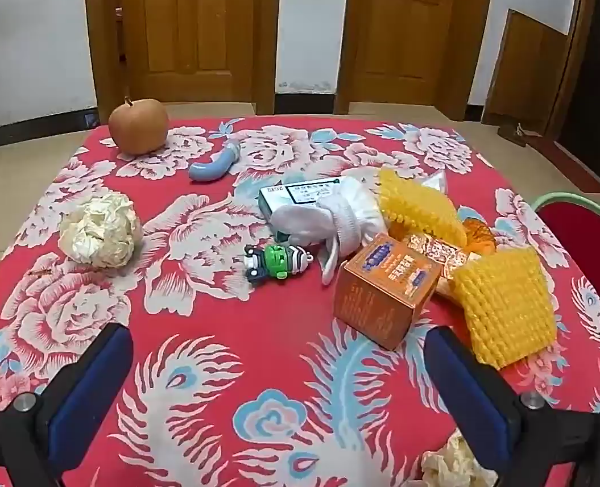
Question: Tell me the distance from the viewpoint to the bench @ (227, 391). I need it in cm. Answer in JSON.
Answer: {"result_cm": 17.9}

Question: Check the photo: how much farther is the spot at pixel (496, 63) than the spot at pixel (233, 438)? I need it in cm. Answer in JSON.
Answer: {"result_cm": 174.3}

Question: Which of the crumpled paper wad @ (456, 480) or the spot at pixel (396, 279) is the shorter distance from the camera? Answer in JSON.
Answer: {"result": "crumpled paper wad @ (456, 480)"}

